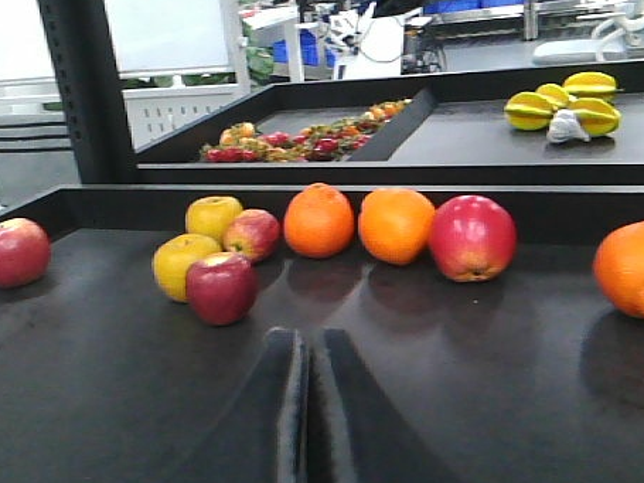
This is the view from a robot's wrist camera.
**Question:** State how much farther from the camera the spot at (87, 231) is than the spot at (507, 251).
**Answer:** 35.2cm

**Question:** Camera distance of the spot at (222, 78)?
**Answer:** 176.4cm

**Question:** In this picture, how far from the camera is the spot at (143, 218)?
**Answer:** 108.7cm

